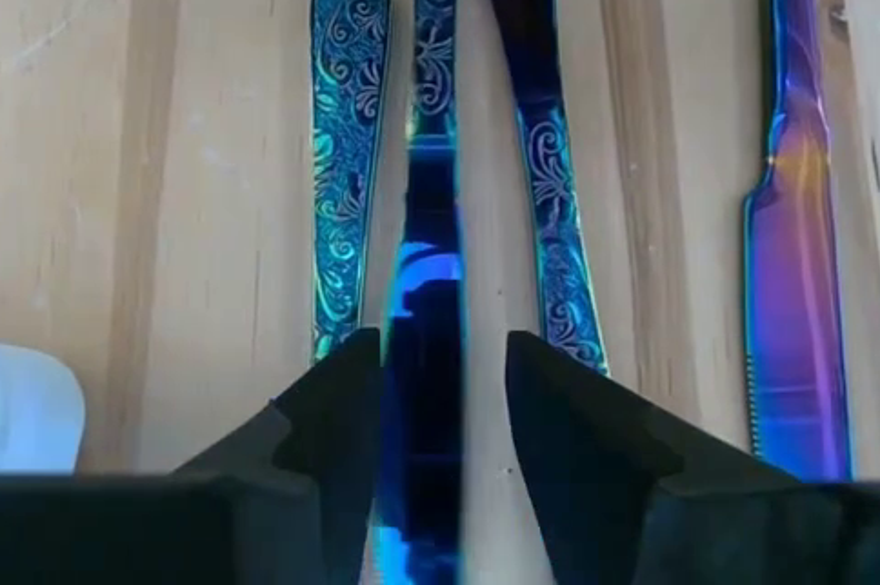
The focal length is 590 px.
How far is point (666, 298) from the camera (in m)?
0.133
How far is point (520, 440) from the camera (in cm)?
9.6
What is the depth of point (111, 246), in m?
0.137
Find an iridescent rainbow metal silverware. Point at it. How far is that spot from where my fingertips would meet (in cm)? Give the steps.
Where the fingertips would meet: at (448, 356), depth ~ 10.9 cm
Iridescent rainbow metal silverware: at (797, 384), depth ~ 12.9 cm
Ahead = object depth - fingertip depth = 12.9 - 10.9 = 2.0 cm
Right of the fingertips ~ 7.9 cm
Down from the fingertips ~ 1.0 cm
Straight-line distance = sqrt(ahead**2 + right**2 + down**2) = sqrt(2.0**2 + 7.9**2 + 1.0**2) = 8.2 cm
